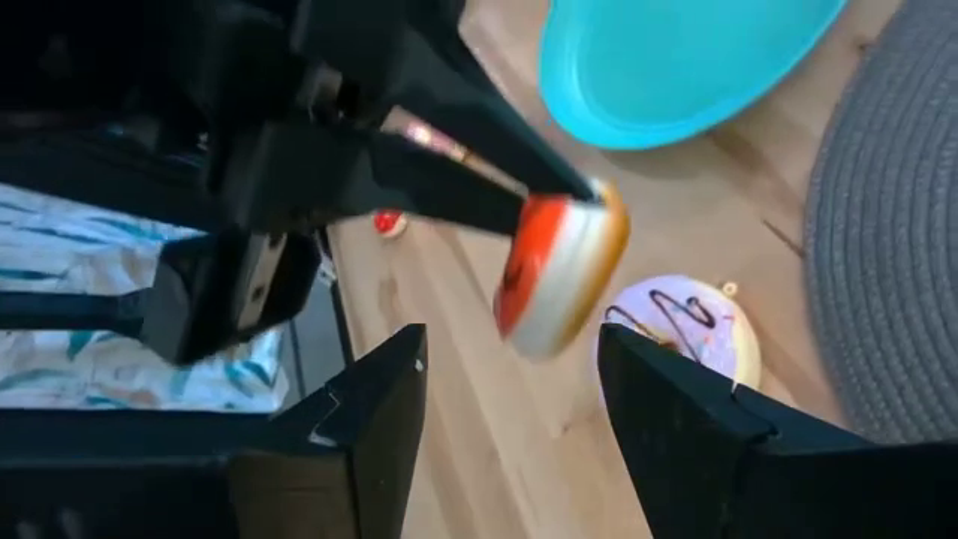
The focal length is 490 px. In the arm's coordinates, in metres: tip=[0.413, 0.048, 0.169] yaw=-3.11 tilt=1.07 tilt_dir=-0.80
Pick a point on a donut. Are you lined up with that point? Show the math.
Donut: pixel (560, 277)
Where the gripper would land if lowered vertically: (540, 355)
Gap right in the image: about 0.012 m
Gap up in the image: about 0.015 m
Image right, in the arm's axes = (cos(yaw), sin(yaw)) = (cos(-3.11), sin(-3.11)) = (-1.000, -0.032)
Image up, in the arm's axes = (-sin(yaw), cos(yaw)) = (0.032, -1.000)
Move = gap right * image right + gap up * image up = 0.012 * (-1.000, -0.032) + 0.015 * (0.032, -1.000) = (-0.012, -0.015) m
New position = tip + move = (0.413, 0.048) + (-0.012, -0.015) = (0.401, 0.033) m
Length of the move = sqrt((-0.012)^2 + (-0.015)^2) = 0.019 m
Lined up (within 0.02 m)? 0.019 < 0.02, so yes
